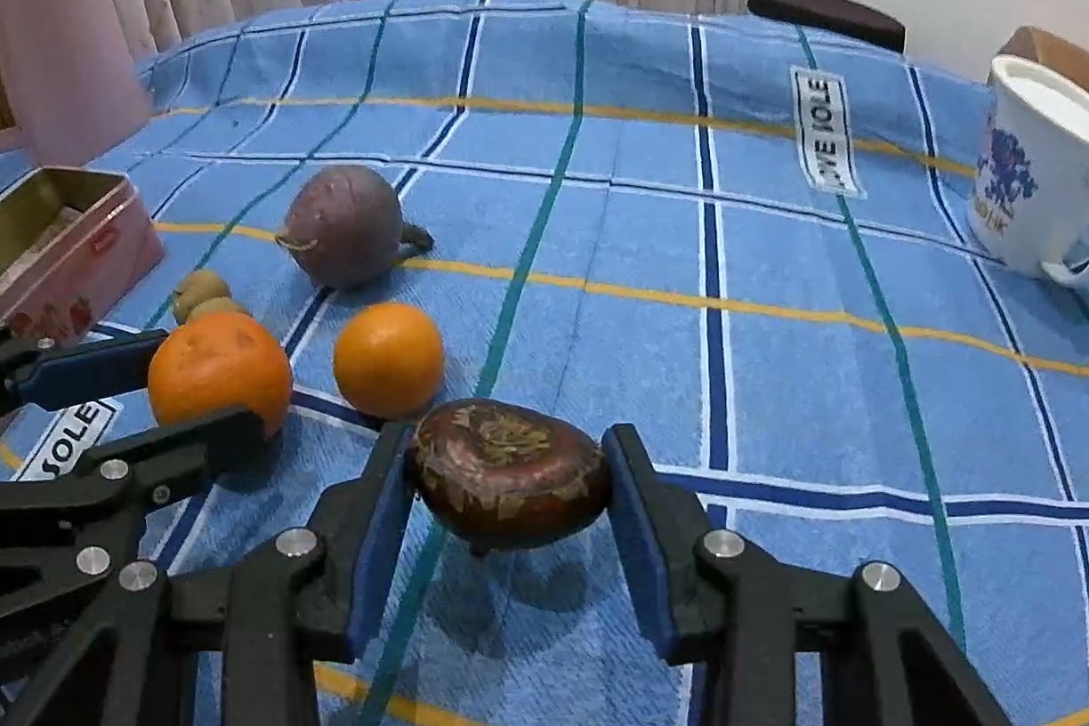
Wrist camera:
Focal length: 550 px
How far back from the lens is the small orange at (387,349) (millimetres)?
159
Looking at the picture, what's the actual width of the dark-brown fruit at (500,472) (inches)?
1.5
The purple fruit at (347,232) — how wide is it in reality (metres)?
0.046
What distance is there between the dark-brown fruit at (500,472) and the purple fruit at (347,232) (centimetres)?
12.3
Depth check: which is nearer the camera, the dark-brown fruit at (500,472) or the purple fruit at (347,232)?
dark-brown fruit
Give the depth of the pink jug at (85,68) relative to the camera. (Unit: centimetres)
34.9
